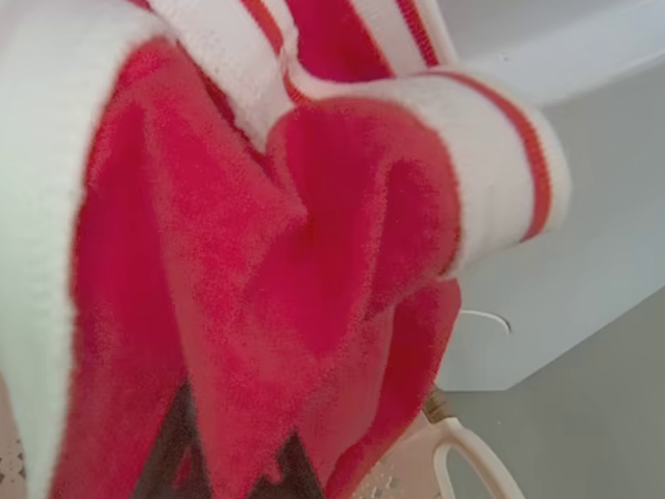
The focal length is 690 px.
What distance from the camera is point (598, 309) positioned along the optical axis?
385mm

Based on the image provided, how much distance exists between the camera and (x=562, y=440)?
0.485m

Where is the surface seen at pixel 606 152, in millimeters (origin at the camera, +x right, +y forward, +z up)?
(94, 255, 33)

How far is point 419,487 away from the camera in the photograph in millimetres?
299

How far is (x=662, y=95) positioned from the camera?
232 mm

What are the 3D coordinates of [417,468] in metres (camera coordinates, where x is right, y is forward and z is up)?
(0.036, 0.299, -0.095)

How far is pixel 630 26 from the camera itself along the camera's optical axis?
215 millimetres

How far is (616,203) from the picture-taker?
0.289 meters

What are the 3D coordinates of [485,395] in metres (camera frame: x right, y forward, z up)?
(0.102, 0.481, -0.100)

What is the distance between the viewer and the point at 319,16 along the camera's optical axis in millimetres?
137

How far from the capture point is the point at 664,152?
0.262 m

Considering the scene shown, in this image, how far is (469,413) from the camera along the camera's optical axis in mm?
467
